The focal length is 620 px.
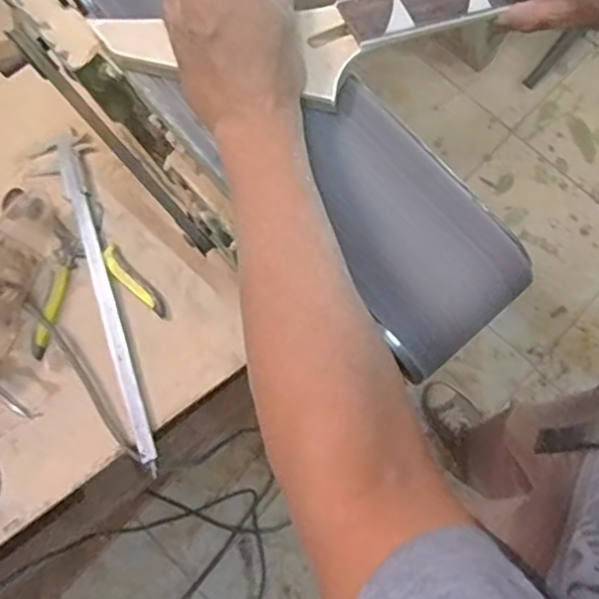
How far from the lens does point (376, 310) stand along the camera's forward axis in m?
0.391

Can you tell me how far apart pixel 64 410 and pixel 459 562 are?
1.765 feet

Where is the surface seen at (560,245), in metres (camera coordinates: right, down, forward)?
(0.595, -0.122, 1.344)

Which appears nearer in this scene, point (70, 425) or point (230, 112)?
point (230, 112)

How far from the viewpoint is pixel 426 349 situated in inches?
15.28

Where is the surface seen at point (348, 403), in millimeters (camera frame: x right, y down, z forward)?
(23, 47, 285)

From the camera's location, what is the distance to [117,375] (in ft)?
2.179

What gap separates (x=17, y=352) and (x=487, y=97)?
116.7cm

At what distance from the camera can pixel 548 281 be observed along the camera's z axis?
1329 mm

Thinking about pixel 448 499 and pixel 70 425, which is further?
pixel 70 425

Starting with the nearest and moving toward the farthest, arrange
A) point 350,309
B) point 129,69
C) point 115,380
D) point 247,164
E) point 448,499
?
1. point 448,499
2. point 350,309
3. point 247,164
4. point 129,69
5. point 115,380

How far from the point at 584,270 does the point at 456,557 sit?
1.255 m

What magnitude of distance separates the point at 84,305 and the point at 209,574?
0.827 m

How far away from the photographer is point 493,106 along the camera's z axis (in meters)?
1.411

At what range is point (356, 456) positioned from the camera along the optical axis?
0.888 ft

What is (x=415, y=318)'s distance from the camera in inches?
15.30

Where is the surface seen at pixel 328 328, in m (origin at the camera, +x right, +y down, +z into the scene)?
(0.015, 0.014, 0.305)

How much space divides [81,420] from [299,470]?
458 mm

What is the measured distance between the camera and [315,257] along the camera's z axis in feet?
1.063

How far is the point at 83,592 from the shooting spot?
129.7 centimetres

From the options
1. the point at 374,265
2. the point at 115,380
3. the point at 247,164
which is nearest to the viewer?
the point at 247,164

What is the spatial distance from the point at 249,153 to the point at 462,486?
1.068 m
